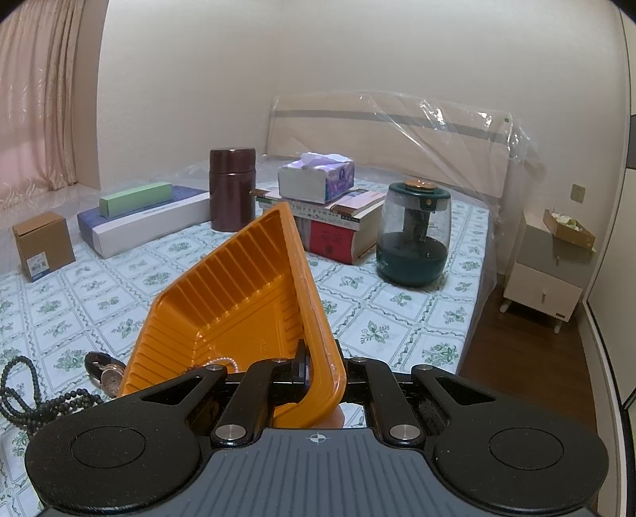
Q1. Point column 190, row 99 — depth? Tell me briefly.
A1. Point column 190, row 99 is at a depth of 1.33 metres.

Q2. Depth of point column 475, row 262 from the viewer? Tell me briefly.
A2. In this image, the depth of point column 475, row 262 is roughly 0.56 metres.

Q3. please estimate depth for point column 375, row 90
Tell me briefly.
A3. The camera is separated from point column 375, row 90 by 1.48 metres.

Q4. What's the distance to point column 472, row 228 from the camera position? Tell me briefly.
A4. From the lens, point column 472, row 228 is about 0.80 metres away.

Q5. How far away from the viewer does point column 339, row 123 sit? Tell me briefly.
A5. Looking through the camera, point column 339, row 123 is about 1.63 metres away.

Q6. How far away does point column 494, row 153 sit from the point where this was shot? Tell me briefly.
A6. Point column 494, row 153 has a depth from the camera of 1.21 metres.

